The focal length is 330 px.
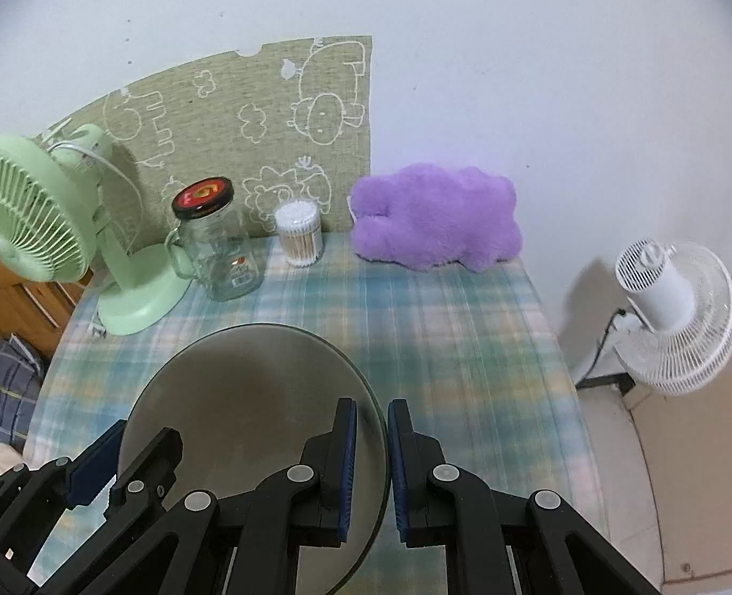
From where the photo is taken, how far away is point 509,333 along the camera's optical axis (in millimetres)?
354

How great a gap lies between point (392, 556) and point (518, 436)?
0.162 m

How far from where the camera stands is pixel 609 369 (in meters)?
0.958

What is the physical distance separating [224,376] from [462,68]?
0.403 metres

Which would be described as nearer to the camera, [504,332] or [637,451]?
[504,332]

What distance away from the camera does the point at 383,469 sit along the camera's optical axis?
0.323 feet

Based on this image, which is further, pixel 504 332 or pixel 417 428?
pixel 504 332

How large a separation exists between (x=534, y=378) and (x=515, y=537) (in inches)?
11.64

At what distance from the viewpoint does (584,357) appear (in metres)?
0.538

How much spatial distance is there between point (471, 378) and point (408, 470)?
0.261 m

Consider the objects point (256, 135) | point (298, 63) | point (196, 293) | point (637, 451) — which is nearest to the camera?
point (298, 63)

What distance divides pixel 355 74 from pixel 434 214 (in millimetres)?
198

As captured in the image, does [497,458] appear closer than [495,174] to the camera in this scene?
Yes

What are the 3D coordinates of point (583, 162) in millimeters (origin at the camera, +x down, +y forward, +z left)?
(-216, 396, -331)

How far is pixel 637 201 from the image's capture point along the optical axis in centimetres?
43.5

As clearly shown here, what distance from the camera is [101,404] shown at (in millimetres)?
290

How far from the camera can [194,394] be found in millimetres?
141

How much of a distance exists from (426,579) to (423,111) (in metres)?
0.491

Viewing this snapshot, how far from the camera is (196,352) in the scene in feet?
0.465

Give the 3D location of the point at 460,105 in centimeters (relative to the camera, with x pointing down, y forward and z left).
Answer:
(-24.5, 35.4, -11.8)

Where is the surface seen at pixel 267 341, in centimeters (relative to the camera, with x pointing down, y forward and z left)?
(1.9, 14.3, 4.4)

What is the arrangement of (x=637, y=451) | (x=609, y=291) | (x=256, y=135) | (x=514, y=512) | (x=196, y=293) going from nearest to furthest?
(x=514, y=512) → (x=256, y=135) → (x=196, y=293) → (x=609, y=291) → (x=637, y=451)

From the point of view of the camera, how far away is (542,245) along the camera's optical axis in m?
0.524
